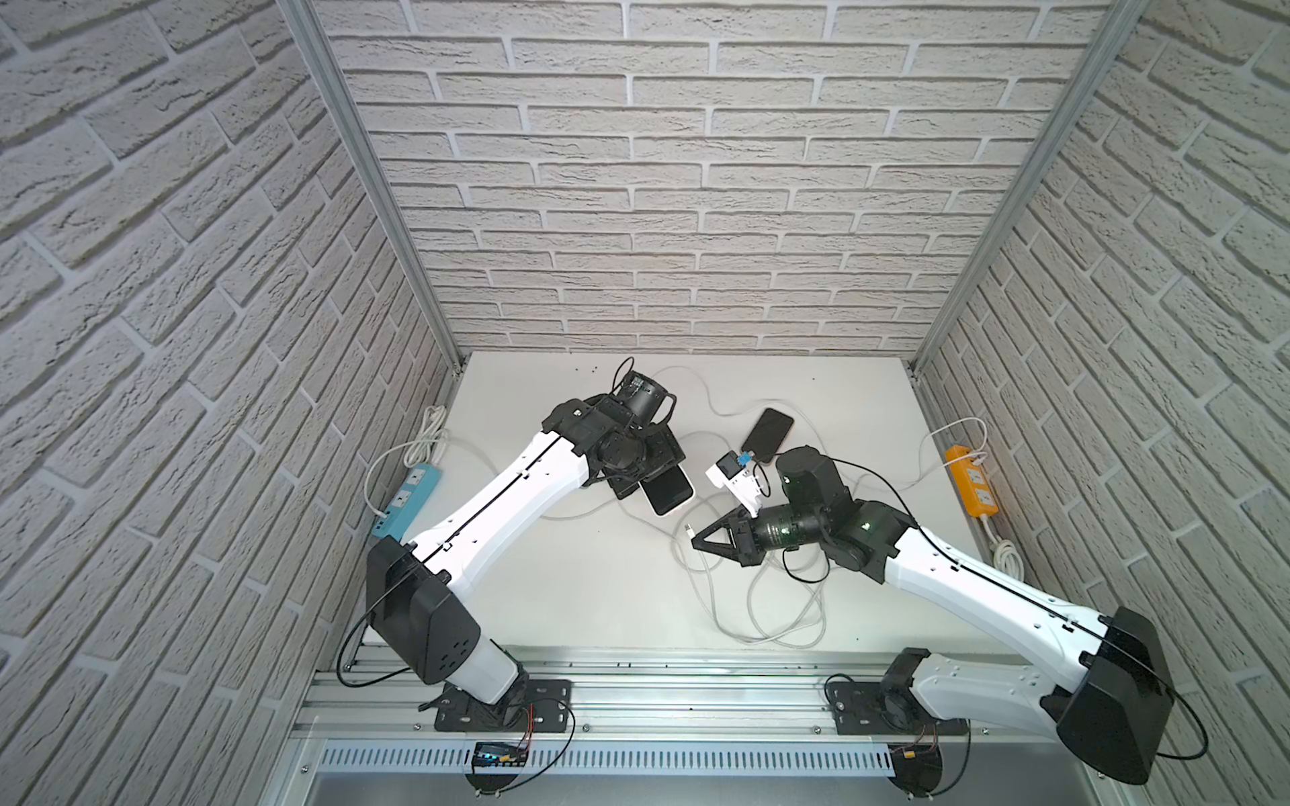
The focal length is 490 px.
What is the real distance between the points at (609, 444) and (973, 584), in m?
0.398
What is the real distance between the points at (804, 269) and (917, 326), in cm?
34.7
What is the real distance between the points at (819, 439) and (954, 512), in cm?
29.7
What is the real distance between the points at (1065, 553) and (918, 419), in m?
0.395
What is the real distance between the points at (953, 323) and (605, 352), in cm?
83.5
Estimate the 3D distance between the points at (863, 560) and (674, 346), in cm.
77.6
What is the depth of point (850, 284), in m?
1.090
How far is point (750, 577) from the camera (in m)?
0.884
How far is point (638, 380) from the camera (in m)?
0.613
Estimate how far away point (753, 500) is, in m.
0.667
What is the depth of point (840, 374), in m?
1.217
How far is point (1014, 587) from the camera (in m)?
0.470
